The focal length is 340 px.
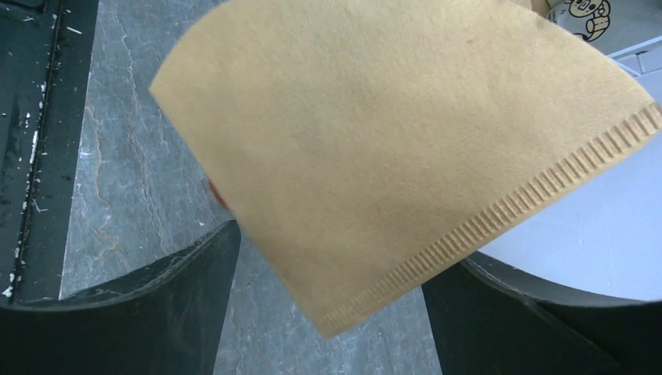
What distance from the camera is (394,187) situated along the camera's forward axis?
9.6 centimetres

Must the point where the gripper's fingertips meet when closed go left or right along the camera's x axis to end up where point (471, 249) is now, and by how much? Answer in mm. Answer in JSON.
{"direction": "right", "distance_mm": 43}

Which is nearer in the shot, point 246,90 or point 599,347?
point 599,347

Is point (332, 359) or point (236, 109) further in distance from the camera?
point (332, 359)

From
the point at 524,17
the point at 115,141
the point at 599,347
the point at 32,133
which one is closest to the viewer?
the point at 599,347

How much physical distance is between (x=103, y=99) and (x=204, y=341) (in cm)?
34.3

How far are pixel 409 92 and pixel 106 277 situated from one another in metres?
0.360

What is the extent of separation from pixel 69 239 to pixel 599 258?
74.4 centimetres

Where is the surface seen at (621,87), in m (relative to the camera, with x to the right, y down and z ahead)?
(0.064, -0.022, 0.073)

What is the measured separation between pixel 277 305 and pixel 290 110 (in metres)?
0.383

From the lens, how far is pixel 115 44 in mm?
364

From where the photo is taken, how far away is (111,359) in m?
0.063

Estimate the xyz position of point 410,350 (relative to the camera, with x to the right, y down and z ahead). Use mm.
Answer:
(137, 275, 567)

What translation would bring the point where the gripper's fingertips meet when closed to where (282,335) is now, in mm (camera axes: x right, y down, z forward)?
(-59, 172, 283)

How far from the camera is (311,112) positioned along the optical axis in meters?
0.097

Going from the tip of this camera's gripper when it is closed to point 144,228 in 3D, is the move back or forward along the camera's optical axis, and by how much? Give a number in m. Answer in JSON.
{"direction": "forward", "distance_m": 0.207}

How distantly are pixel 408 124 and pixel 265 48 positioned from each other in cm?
4.6

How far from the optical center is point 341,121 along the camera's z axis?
0.095 meters

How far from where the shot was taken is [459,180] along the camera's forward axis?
91mm

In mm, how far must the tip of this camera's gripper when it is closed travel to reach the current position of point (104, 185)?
297

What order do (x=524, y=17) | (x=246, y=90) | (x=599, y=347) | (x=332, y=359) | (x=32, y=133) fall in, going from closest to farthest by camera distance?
(x=599, y=347)
(x=524, y=17)
(x=246, y=90)
(x=32, y=133)
(x=332, y=359)

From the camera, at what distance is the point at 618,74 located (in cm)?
7.3

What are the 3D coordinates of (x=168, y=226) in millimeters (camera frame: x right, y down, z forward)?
(-178, 42, 370)

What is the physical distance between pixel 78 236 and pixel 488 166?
0.371 metres

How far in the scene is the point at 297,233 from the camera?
0.111 meters

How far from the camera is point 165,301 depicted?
82 millimetres

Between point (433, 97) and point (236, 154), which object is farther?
point (236, 154)
